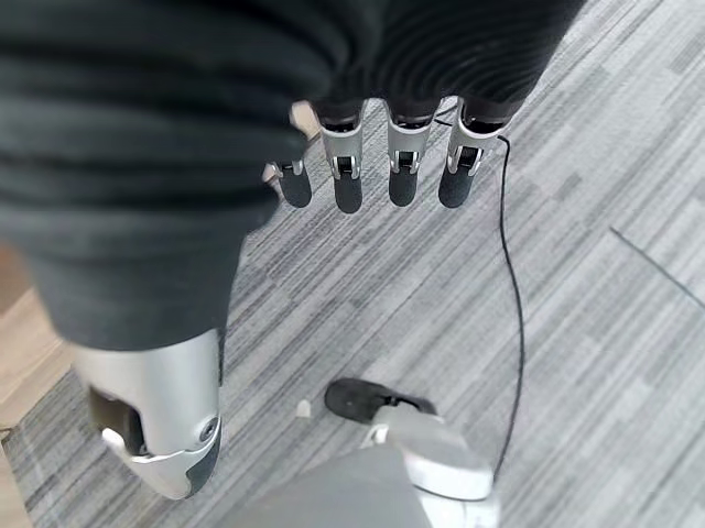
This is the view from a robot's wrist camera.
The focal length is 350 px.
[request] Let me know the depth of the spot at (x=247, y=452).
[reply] ~54.4 centimetres.
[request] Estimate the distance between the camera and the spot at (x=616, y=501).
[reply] ~51.8 centimetres.
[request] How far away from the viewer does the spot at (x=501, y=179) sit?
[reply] ~60.1 centimetres.
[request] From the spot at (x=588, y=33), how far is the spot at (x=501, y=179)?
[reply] ~34.6 centimetres.
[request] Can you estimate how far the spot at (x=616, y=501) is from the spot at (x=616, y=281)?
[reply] ~33.9 centimetres.
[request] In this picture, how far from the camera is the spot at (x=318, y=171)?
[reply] ~61.6 centimetres.
